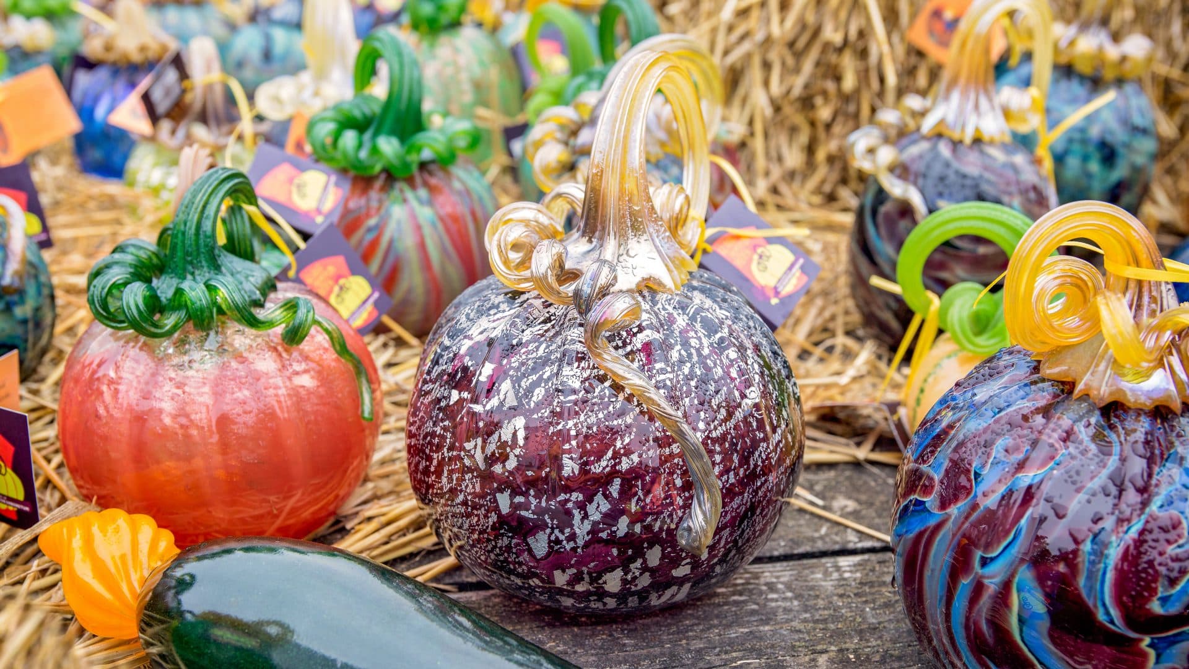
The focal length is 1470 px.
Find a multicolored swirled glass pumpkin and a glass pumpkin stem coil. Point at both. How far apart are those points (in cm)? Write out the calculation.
Multicolored swirled glass pumpkin: pixel (607, 389), depth ≈ 54.8 cm
Glass pumpkin stem coil: pixel (622, 248), depth ≈ 56.9 cm
Difference in the image plane ≈ 5.4 cm
Depth difference = 56.9 - 54.8 = 2.1 cm
Straight-line distance = √(difference in the image plane² + depth difference²) = √(5.4² + 2.1²) = 5.8 cm
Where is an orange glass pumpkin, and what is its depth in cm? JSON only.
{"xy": [215, 387], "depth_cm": 59.7}
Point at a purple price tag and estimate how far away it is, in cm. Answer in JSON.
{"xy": [758, 263], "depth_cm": 72.8}
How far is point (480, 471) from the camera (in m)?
0.557
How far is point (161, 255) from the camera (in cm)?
61.0
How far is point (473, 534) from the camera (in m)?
0.569
